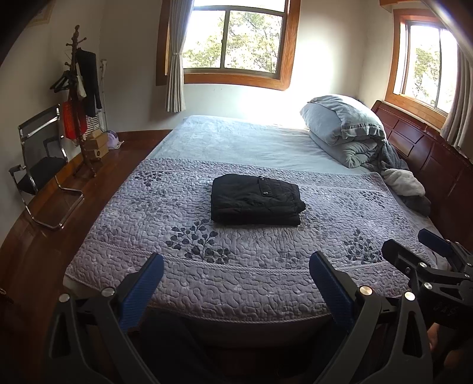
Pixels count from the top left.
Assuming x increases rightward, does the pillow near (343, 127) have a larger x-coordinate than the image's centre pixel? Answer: yes
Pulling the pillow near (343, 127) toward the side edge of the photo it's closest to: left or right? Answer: right
